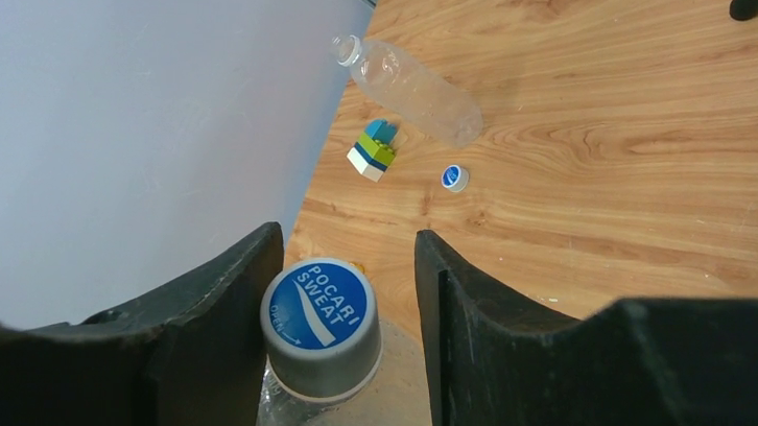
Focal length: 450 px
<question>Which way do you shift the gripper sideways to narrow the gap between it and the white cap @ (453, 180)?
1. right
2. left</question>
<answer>1</answer>
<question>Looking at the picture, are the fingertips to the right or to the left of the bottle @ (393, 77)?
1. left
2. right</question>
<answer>1</answer>
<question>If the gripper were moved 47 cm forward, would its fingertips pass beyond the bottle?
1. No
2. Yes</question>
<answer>2</answer>
